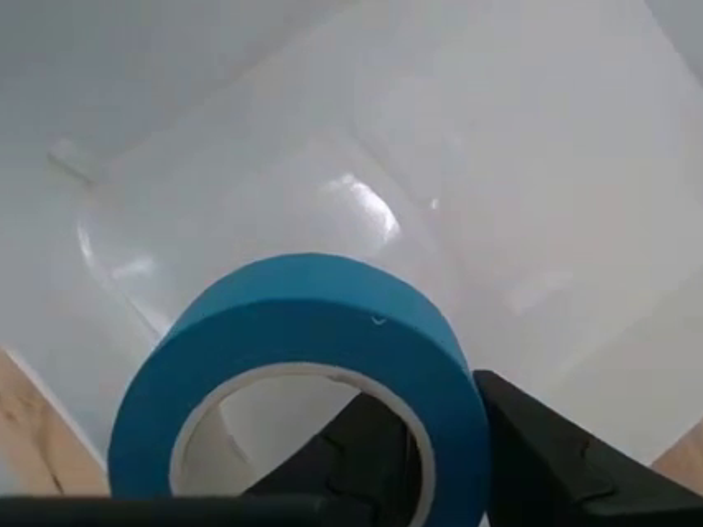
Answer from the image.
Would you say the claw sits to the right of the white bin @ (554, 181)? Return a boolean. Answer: false
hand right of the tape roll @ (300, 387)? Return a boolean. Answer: true
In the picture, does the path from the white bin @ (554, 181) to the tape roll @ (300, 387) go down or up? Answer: down
